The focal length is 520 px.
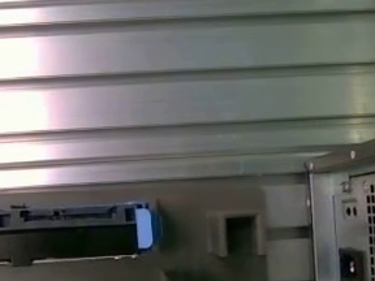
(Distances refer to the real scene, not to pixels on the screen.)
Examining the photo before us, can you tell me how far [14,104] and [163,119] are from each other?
109 mm

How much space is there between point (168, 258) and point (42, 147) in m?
0.121

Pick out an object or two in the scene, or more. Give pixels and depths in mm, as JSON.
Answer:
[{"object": "disk", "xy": [35, 233], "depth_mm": 213}]

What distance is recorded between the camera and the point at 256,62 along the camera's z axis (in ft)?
1.290

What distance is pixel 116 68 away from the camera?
1.256 feet

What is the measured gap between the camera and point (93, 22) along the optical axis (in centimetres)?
38.6

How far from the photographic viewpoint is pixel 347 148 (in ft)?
1.011

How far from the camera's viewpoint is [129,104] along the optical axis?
38.0 cm

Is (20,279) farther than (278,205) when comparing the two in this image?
No

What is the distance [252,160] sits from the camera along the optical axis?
0.383 meters

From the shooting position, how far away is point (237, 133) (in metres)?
0.385

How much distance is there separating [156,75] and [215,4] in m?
0.069

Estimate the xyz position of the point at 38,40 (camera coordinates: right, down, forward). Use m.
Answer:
(-0.110, -0.073, 0.380)

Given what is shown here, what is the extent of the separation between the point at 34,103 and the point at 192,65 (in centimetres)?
11.9

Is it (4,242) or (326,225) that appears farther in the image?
(326,225)

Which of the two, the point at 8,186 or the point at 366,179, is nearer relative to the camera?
the point at 366,179

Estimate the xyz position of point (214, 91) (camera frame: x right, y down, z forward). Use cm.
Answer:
(1.9, -3.5, 38.7)

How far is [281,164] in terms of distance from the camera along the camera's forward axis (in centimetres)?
38.4
